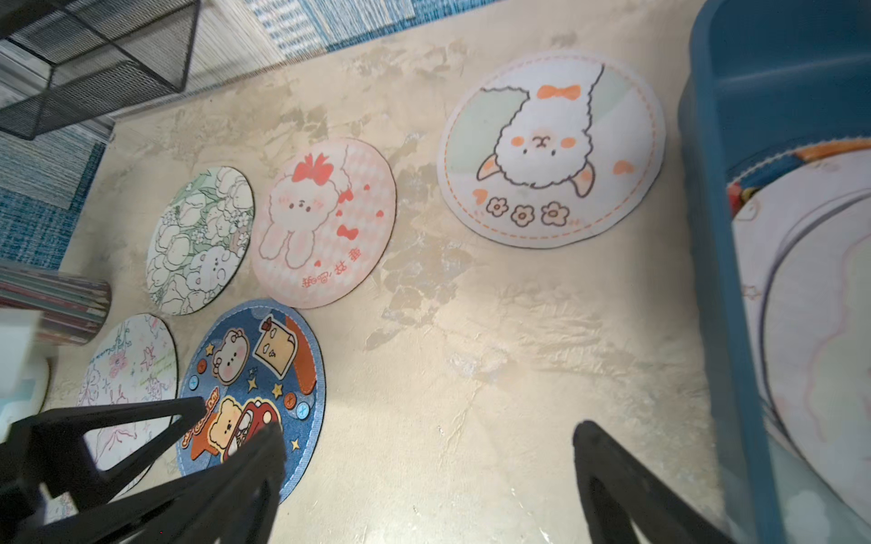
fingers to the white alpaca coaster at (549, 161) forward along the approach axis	205 mm
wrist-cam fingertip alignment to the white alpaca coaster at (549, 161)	right: 97 mm, up: 49 mm
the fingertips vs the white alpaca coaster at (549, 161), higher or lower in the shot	lower
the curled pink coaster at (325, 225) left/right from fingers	left: 112 mm
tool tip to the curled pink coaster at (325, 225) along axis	240 mm
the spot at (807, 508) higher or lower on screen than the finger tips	lower
